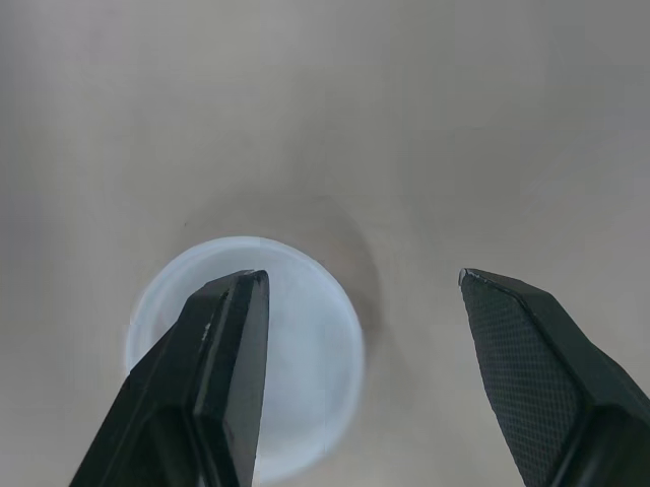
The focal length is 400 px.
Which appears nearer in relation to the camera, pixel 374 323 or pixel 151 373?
pixel 151 373

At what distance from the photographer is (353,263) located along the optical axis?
0.116 meters

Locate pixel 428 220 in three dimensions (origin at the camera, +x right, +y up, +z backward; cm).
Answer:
(3.0, 0.7, -11.5)

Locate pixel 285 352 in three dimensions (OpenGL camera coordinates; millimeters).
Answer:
(-11, -31, -113)

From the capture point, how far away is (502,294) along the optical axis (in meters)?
0.081

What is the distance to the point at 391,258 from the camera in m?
0.115

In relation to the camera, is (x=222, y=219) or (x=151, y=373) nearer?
(x=151, y=373)

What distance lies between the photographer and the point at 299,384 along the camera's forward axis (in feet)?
0.364

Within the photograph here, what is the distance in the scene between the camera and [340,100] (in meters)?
0.117

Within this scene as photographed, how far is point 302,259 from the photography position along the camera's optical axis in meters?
0.115

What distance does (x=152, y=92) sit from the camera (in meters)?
0.121

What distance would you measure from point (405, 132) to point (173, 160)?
0.070m

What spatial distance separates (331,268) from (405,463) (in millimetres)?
54

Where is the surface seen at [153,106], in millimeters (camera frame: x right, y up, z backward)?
(-52, 42, -121)

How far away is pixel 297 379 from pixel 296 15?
0.349 ft

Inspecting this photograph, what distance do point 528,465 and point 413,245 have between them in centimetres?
6.1

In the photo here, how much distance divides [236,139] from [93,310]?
2.63 inches

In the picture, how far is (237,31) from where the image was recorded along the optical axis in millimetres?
120

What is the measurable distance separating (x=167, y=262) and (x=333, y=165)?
0.057 meters

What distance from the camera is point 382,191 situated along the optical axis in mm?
116
